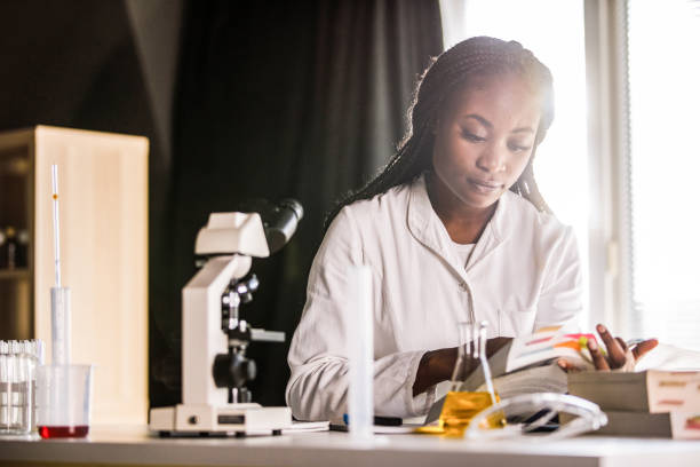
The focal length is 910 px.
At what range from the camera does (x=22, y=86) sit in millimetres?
3342

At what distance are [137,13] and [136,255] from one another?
80 cm

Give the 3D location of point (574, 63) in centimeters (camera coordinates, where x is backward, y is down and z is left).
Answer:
(-221, -41, -55)

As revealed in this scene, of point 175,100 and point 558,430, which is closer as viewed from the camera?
point 558,430

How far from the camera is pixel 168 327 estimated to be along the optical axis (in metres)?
2.69

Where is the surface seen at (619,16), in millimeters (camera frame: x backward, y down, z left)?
(-2260, -539, -670)

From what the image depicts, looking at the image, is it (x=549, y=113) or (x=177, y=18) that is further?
(x=177, y=18)

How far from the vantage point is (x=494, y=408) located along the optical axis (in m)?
1.29

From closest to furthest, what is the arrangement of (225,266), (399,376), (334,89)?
(225,266), (399,376), (334,89)

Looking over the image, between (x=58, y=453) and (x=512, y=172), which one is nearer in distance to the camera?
(x=58, y=453)

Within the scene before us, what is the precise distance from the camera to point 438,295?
7.03ft

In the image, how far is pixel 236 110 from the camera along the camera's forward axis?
2639mm

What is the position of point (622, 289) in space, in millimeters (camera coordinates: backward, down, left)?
(-2184, 133, -656)

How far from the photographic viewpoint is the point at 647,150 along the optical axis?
2.22 m

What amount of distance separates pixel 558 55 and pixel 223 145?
99cm

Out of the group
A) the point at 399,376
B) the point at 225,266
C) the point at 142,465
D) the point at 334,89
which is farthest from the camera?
the point at 334,89

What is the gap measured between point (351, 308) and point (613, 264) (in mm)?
1087

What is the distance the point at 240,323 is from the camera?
1588 mm

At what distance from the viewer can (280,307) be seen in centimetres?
239

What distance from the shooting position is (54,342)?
165 cm

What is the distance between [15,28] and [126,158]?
2.92 feet

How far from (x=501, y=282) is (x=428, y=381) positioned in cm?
31

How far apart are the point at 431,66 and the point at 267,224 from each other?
62 centimetres
